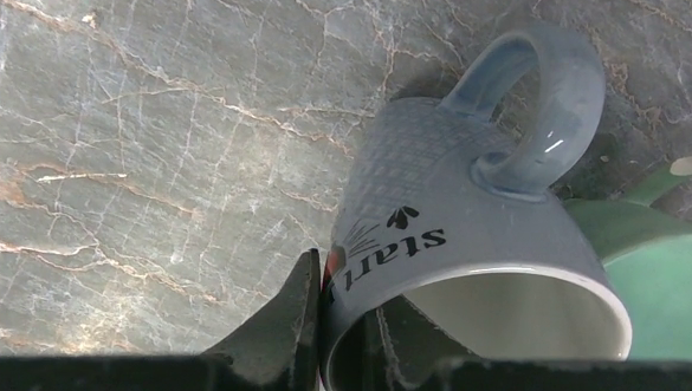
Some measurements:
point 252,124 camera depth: 0.183 m
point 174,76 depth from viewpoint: 0.173 m
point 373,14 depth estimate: 0.166 m
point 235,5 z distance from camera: 0.163 m
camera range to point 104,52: 0.168 m
